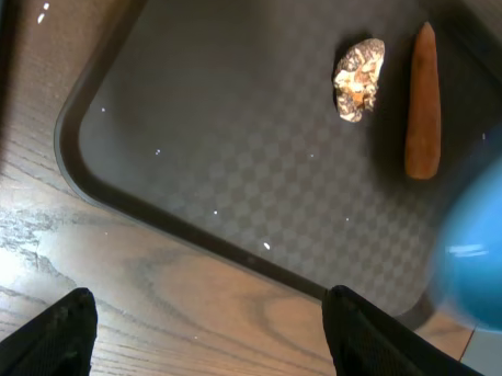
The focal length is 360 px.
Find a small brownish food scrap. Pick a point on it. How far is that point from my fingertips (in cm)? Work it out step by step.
Where the fingertips would meet: at (207, 305), depth ~ 9.5 cm
Small brownish food scrap: at (357, 70), depth ~ 28.0 cm
Forward = object depth - fingertip depth = 28.0 - 9.5 = 18.5 cm
Right of the fingertips ~ 11.7 cm
Down from the fingertips ~ -12.0 cm
Distance = sqrt(forward**2 + right**2 + down**2) = sqrt(18.5**2 + 11.7**2 + (-12.0)**2) = 25.0 cm
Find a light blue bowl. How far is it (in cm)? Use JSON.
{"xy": [477, 266], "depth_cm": 27.0}
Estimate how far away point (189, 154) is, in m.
0.269
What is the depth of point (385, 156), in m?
0.331
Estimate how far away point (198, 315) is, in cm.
30.0
